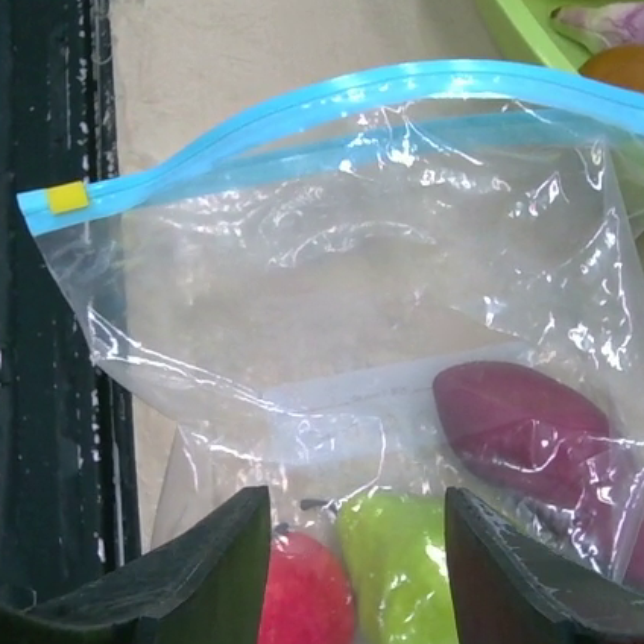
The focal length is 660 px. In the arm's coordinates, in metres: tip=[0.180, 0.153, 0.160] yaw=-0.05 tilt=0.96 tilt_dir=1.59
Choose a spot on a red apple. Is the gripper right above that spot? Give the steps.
Red apple: pixel (306, 615)
Where the gripper would land: (387, 490)
Error right in the picture ~ -0.027 m
Error up in the picture ~ -0.042 m
Picture right, in the arm's axes = (cos(yaw), sin(yaw)) = (cos(-0.05), sin(-0.05)) = (0.999, -0.050)
Picture up, in the arm's axes = (-sin(yaw), cos(yaw)) = (0.050, 0.999)
Move = error right * picture right + error up * picture up = -0.027 * (0.999, -0.050) + (-0.042) * (0.050, 0.999) = (-0.029, -0.041) m
Target = tip + move = (0.180, 0.153) + (-0.029, -0.041) = (0.151, 0.112) m
Distance to move = sqrt((-0.029)**2 + (-0.041)**2) = 0.050 m
Lined up (within 0.02 m)? 0.050 >= 0.02, so no
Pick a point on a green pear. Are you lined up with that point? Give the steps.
Green pear: pixel (401, 585)
Where the gripper would land: (387, 490)
Error right in the picture ~ 0.007 m
Error up in the picture ~ -0.033 m
Picture right, in the arm's axes = (cos(yaw), sin(yaw)) = (cos(-0.05), sin(-0.05)) = (0.999, -0.050)
Picture up, in the arm's axes = (-sin(yaw), cos(yaw)) = (0.050, 0.999)
Move = error right * picture right + error up * picture up = 0.007 * (0.999, -0.050) + (-0.033) * (0.050, 0.999) = (0.005, -0.033) m
Target = tip + move = (0.180, 0.153) + (0.005, -0.033) = (0.185, 0.120) m
Distance to move = sqrt(0.005**2 + (-0.033)**2) = 0.033 m
Lined up (within 0.02 m)? 0.033 >= 0.02, so no
